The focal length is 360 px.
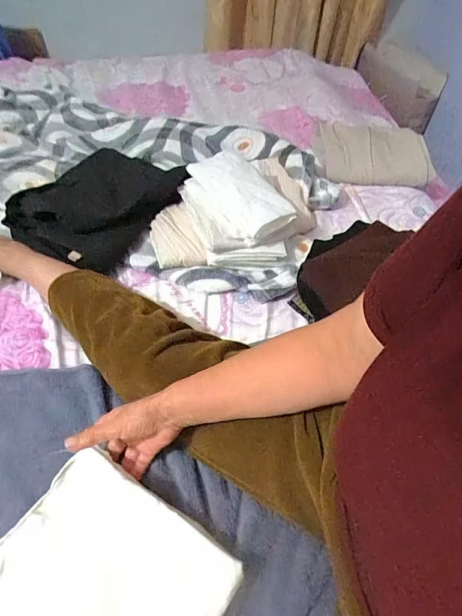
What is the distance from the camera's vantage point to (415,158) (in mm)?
837

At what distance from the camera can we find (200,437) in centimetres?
48.1

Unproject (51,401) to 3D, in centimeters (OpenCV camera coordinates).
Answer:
(-26.2, 13.7, 53.4)

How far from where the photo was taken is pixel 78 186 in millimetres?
684

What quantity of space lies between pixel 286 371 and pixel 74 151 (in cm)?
77.0

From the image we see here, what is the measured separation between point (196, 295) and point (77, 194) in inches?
11.68

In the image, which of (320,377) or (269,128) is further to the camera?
(269,128)

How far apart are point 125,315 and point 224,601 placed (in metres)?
0.359

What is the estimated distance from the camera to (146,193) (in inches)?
27.37

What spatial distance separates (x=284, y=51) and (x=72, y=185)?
1.055m

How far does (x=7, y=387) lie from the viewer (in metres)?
0.543

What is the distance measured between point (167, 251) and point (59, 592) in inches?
19.60

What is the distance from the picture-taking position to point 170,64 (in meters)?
1.143

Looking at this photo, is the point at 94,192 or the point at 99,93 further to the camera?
the point at 99,93

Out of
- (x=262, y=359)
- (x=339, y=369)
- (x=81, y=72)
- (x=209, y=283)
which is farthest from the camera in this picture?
(x=81, y=72)

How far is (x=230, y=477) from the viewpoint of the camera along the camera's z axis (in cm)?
47.1

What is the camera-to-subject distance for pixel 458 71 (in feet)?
4.722

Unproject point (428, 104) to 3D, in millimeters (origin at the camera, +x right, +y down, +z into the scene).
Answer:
(818, -843, 1509)

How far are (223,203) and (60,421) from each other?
0.428m

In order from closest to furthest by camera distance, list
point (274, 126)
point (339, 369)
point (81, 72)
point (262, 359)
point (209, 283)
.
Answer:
point (339, 369)
point (262, 359)
point (209, 283)
point (274, 126)
point (81, 72)

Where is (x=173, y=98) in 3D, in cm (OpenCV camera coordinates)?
(-16.6, -60.7, 105.6)

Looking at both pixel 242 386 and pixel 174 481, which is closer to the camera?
pixel 242 386

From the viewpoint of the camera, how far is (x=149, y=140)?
0.818 metres
